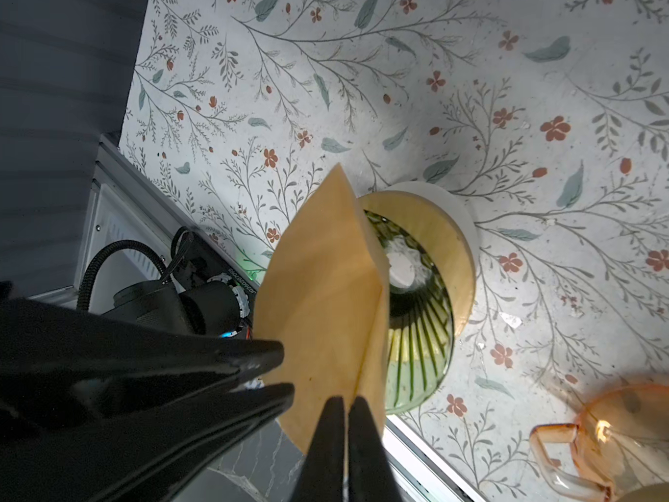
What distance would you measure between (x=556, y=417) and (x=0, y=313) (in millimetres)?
332

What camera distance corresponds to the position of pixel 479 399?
291 millimetres

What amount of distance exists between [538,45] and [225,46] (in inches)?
11.74

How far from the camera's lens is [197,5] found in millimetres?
352

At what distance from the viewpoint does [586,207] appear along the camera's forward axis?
8.76 inches

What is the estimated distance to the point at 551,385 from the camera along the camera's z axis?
0.26 m

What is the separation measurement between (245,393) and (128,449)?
30 mm

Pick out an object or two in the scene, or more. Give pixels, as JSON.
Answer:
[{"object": "tan paper coffee filter", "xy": [320, 297]}, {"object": "green ribbed glass dripper", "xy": [420, 333]}, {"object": "orange glass carafe", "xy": [656, 429]}]

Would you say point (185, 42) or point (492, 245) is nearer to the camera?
point (492, 245)

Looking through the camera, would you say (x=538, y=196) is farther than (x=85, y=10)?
No

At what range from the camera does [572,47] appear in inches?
8.14

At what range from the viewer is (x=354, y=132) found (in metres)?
0.29

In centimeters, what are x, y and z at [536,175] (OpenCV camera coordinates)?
(14.9, -5.2, 23.3)

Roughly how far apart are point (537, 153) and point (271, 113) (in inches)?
9.66

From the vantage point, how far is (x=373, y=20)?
10.45 inches

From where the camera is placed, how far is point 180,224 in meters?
0.44

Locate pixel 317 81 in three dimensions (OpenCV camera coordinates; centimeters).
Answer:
(-1.6, -15.1, 30.2)

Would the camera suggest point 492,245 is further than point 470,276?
Yes
